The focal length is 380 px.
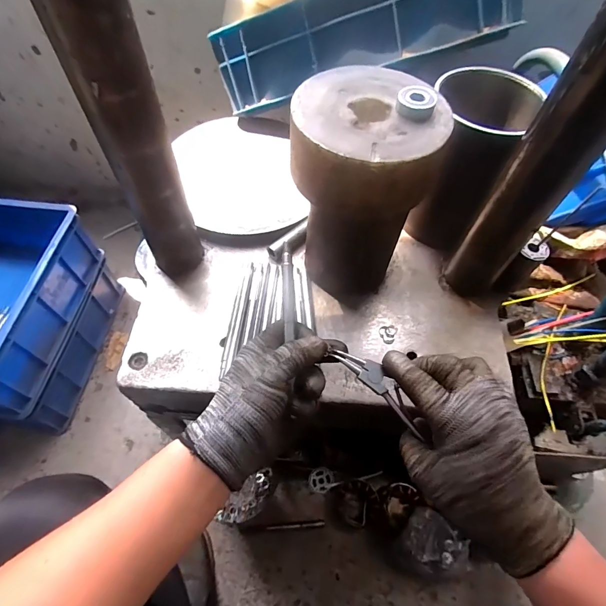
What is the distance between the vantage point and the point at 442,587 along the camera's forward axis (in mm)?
710

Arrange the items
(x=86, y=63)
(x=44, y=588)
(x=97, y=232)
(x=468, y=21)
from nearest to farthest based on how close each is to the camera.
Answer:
(x=44, y=588) < (x=86, y=63) < (x=468, y=21) < (x=97, y=232)

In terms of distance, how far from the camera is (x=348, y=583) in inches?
27.28

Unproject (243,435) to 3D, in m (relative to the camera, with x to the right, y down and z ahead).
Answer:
(-0.046, 0.103, 0.292)

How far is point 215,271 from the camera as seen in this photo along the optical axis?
512 mm

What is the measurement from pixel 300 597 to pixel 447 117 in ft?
2.611

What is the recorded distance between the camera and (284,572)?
0.708m

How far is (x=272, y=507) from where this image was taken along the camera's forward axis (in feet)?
2.441

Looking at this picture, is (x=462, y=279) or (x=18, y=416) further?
(x=18, y=416)

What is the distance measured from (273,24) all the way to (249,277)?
1.224 ft

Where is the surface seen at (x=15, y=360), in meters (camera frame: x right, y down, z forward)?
(-0.501, 0.100, 0.655)

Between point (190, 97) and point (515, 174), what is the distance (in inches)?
32.75

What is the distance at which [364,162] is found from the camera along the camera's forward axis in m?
0.308

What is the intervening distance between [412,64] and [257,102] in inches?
9.43

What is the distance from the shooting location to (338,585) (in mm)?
693

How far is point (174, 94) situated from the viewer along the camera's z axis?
36.68 inches

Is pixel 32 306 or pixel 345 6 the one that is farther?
pixel 32 306

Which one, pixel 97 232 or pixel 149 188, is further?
pixel 97 232

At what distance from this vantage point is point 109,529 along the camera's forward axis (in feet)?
0.881

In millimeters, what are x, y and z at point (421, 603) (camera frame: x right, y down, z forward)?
(214, 544, 682)

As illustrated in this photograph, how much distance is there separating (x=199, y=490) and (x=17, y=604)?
0.406 ft

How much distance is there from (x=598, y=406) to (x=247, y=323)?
0.518 metres

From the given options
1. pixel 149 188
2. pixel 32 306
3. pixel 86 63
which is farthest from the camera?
pixel 32 306
